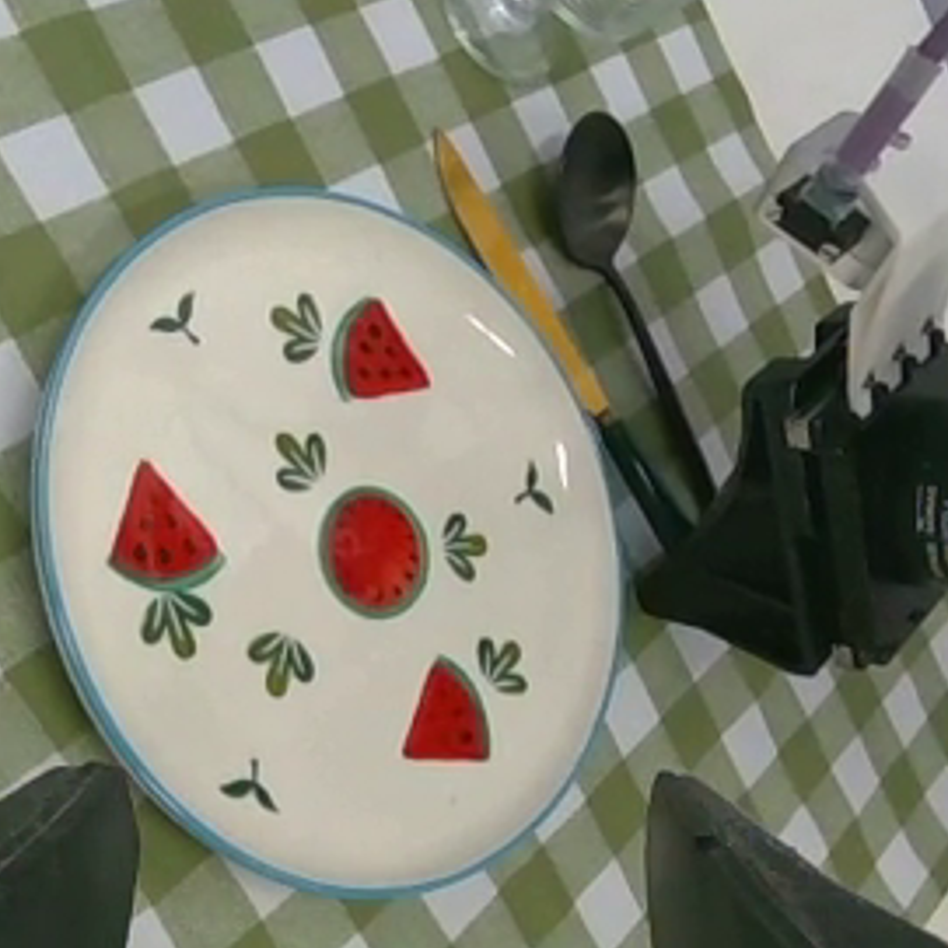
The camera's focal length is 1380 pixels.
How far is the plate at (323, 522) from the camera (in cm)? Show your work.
Actual size ≈ 20.2 cm
Edge pixels: (159, 231), (491, 855)
Apparent size = √((491 - 159)² + (855 - 231)²) = 707 px
Distance from the camera = focal length · actual size / apparent size = 1380 · 20.2 / 707 = 39.4 cm
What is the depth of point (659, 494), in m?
0.500
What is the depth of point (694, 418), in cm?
53.0
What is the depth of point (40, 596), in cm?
35.0
